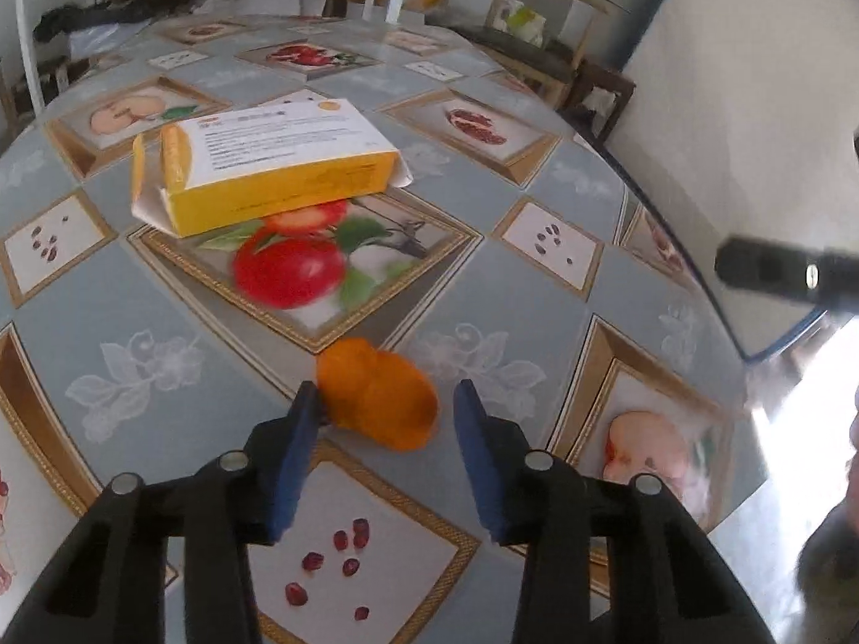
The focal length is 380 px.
Were the yellow carton at 269,165 and the orange peel placed side by side, the wider one would be the yellow carton.
The yellow carton at 269,165 is offset from the orange peel at 380,399, in the camera's directions, by 0.051 m to the left, 0.092 m up and 0.045 m forward.
